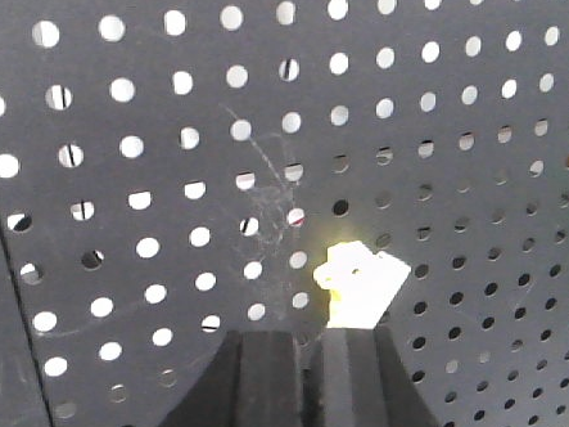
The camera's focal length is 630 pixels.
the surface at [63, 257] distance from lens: 18.5 cm
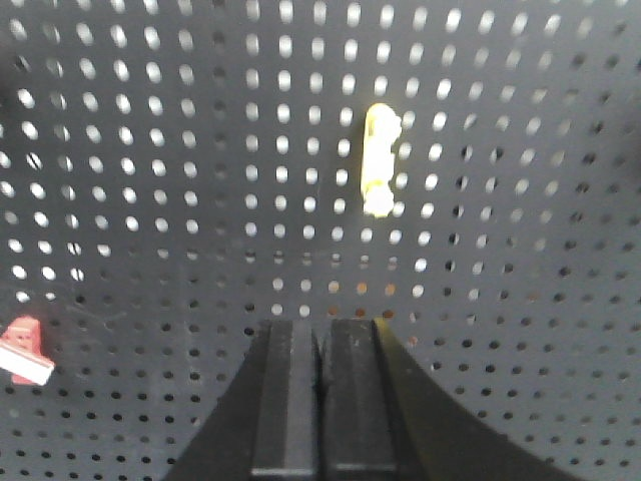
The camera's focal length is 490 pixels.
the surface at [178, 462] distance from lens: 6.9 cm
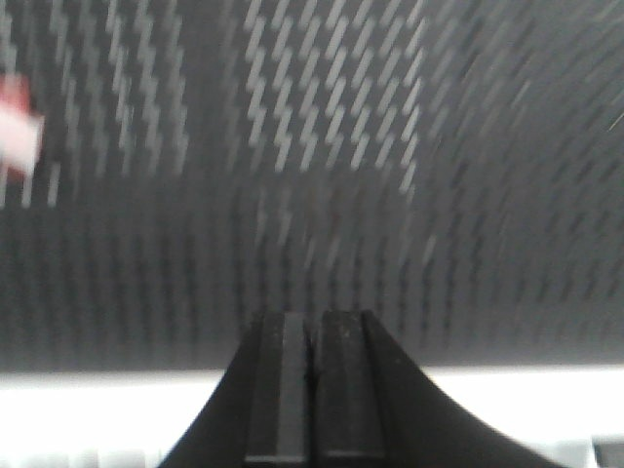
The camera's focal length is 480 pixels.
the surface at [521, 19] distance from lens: 29.1 cm
